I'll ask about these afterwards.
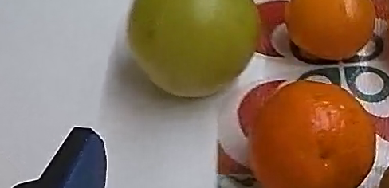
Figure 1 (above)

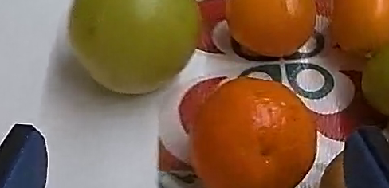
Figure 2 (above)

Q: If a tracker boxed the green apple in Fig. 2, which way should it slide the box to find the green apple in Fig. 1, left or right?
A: right
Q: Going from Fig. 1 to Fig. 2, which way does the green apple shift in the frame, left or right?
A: left
